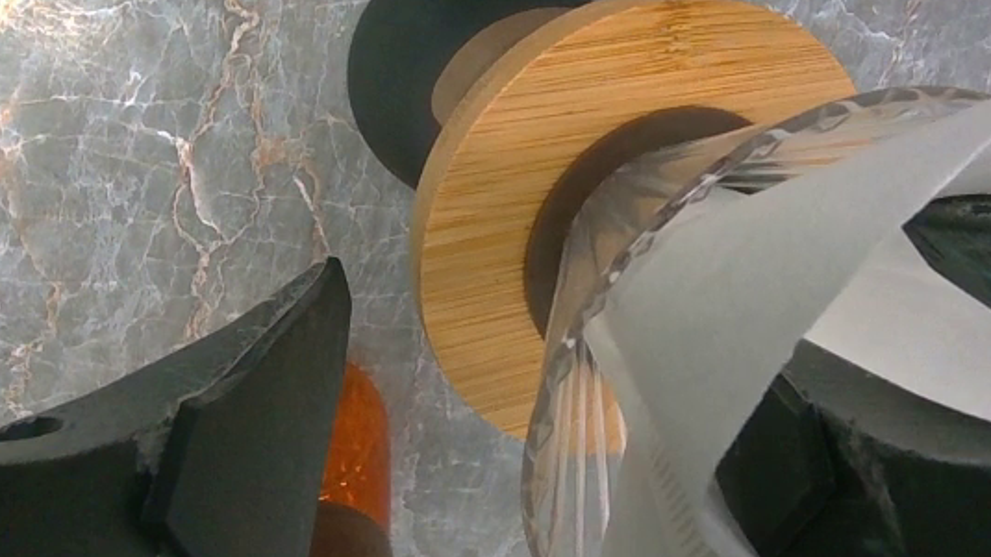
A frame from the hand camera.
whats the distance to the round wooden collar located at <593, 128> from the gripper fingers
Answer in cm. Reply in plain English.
That's about 3 cm.

